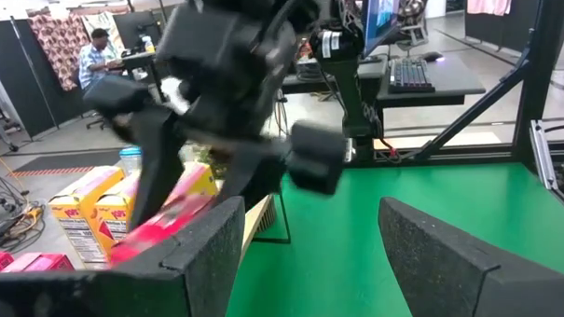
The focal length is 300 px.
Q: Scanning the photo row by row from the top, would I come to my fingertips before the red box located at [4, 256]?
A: yes
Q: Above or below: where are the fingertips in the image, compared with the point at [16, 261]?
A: above
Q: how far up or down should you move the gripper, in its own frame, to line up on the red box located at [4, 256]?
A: down: 106 mm
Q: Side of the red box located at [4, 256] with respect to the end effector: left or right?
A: left
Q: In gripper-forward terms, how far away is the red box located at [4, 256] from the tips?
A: ~106 mm
